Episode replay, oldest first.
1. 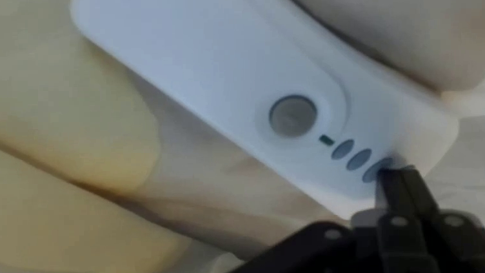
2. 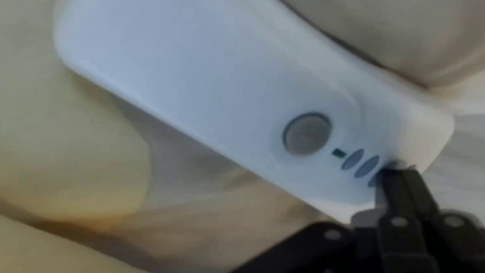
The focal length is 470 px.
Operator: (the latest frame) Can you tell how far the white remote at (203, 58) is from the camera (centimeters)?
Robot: Roughly 11.3 cm from the viewpoint.
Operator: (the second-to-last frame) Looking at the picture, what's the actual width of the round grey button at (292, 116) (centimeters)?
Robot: It measures about 1.5 cm.
